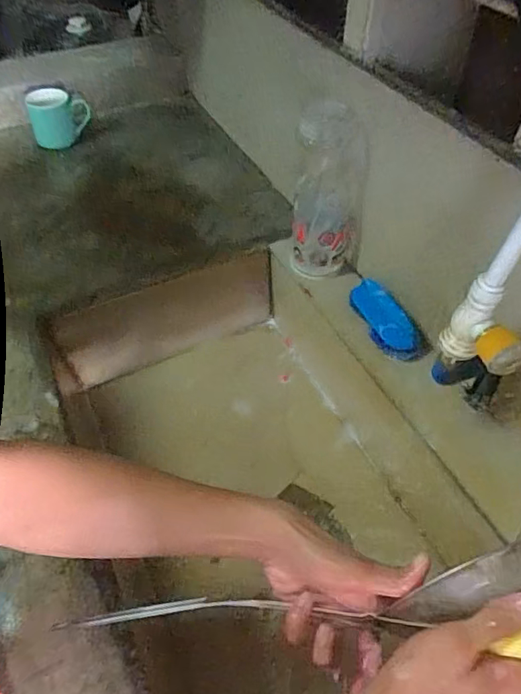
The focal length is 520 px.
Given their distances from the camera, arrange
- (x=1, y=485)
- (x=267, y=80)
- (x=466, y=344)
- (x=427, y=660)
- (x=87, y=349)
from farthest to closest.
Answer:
(x=267, y=80) > (x=87, y=349) > (x=466, y=344) > (x=1, y=485) > (x=427, y=660)

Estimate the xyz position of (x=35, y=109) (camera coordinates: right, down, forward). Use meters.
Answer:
(-0.433, -0.459, 1.004)

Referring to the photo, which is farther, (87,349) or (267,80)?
(267,80)

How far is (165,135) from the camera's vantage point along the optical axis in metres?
1.048

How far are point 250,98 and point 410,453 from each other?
75.2cm

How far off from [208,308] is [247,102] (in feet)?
1.575

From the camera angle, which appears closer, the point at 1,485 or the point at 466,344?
the point at 1,485

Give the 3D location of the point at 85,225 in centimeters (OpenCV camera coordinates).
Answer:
(-31.0, -21.5, 92.4)

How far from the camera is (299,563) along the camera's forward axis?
0.406 meters

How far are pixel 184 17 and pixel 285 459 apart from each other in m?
0.909

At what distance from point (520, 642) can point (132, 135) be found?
40.89 inches

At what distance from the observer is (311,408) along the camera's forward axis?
875 mm

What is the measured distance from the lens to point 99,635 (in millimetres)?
483

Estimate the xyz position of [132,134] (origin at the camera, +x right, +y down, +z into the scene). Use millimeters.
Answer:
(-258, -429, 1052)

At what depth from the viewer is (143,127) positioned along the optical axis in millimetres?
1070

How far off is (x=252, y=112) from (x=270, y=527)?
2.986 feet

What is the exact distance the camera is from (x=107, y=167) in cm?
99.4

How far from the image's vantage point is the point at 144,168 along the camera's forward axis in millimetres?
970

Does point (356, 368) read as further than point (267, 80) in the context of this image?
No

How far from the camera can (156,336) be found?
864 millimetres

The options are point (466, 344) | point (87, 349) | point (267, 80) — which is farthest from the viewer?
point (267, 80)

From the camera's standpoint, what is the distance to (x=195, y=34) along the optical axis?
41.96 inches

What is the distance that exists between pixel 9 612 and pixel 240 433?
45.5 cm
